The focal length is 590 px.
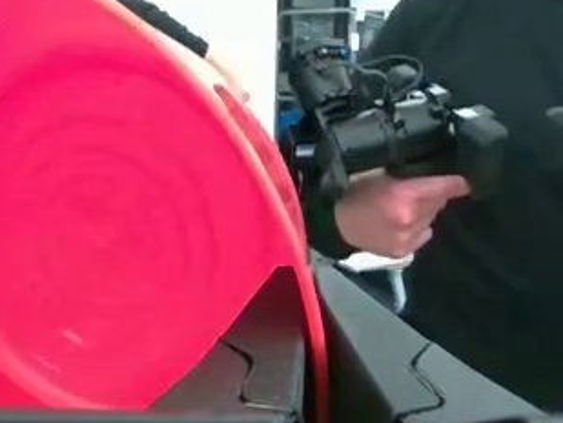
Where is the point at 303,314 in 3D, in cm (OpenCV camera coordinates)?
(0.3, 1.5, 8.6)

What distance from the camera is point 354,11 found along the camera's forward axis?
4.710m

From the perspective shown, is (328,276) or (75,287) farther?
(75,287)

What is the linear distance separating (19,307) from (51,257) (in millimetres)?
17

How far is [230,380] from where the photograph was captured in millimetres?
65

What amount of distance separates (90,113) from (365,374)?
0.325ft

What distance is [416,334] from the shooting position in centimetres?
7.9

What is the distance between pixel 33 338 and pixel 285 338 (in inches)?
4.17

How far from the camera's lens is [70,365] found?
0.156 meters

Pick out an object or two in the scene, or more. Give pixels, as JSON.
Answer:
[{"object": "person", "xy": [516, 248]}]

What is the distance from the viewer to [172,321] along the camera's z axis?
15.1 cm

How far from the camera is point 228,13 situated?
2962 mm

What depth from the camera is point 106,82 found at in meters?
0.135

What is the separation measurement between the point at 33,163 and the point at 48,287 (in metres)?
0.034

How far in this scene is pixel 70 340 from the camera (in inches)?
6.15

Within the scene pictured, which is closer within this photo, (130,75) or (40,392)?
(130,75)

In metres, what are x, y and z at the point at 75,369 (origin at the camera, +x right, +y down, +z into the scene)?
(-0.055, 0.042, 0.155)

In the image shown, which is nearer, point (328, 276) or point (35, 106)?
point (328, 276)
